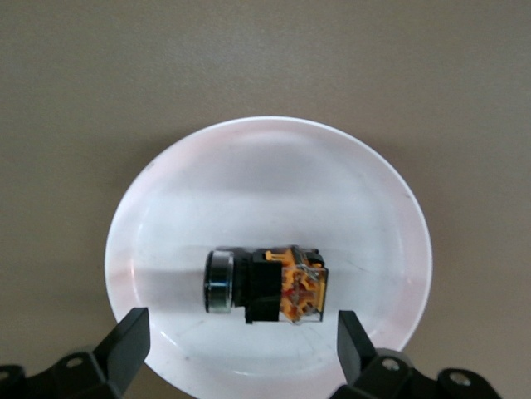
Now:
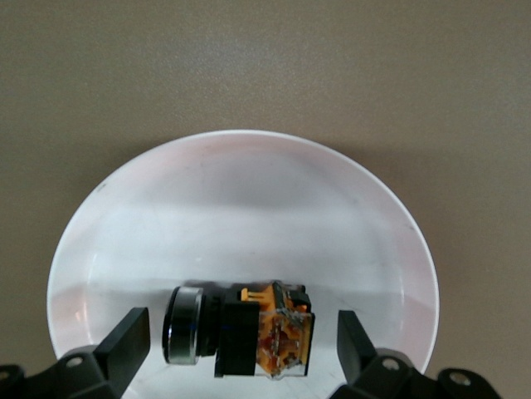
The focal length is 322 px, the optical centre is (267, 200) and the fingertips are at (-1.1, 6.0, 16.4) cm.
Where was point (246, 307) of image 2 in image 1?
[271, 265]
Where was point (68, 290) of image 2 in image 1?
[120, 256]
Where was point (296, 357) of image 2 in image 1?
[313, 305]
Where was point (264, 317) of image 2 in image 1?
[286, 272]
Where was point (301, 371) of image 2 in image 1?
[317, 318]
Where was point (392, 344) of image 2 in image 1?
[393, 298]
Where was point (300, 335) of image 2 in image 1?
[316, 287]
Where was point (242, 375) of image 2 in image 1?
[268, 321]
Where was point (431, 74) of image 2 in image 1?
[424, 66]
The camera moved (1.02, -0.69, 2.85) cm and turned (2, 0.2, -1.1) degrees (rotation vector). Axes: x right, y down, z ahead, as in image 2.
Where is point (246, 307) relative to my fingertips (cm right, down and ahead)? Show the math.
In image 1: (271, 265)
Lens distortion: small
Without the rotation = (271, 265) rotated by (-2, -0.2, 1.1) degrees = (269, 277)
Disparity in y = 277 - 307 = -30 px
Pixels from centre = 277 - 200 = 77 px
Depth = (focal length * move down - pixels from centre * move ahead) / disparity = (322 * (-0.69) - 77 * 2.85) / (-30) = (-222.18 - 219.45) / (-30) = -441.63 / (-30) = 14.7 cm
Right of the camera = (x - centre x) * depth / focal length = (246 - 267) * 14.7 / 322 = -1.0 cm
Down from the camera = (y - centre y) * depth / focal length = (307 - 200) * 14.7 / 322 = 4.9 cm
Offset = (right, down, depth) - fingertips = (-1.0, 4.9, 14.7) - (-1.1, 6.0, 16.4) = (0.1, -1.1, -1.7) cm
Is that point where the fingertips would close? maybe
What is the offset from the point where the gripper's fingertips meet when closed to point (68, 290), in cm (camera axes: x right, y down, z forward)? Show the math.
In image 1: (120, 256)
Lens distortion: small
Without the rotation = (120, 256) rotated by (-2, -0.2, 1.1) degrees = (117, 265)
Disparity in x = 117 - 68 = 49 px
Pixels from centre = 117 - 267 = -150 px
Depth = (focal length * move right - pixels from centre * move ahead) / disparity = (322 * 1.02 - (-150) * 2.85) / 49 = (328.44 - (-427.5)) / 49 = 755.94 / 49 = 15.4 cm
Right of the camera = (x - centre x) * depth / focal length = (68 - 267) * 15.4 / 322 = -9.5 cm
Down from the camera = (y - centre y) * depth / focal length = (290 - 200) * 15.4 / 322 = 4.3 cm
Offset = (right, down, depth) - fingertips = (-9.5, 4.3, 15.4) - (-1.1, 6.0, 16.4) = (-8.4, -1.7, -1.0) cm
Is that point where the fingertips would close? no
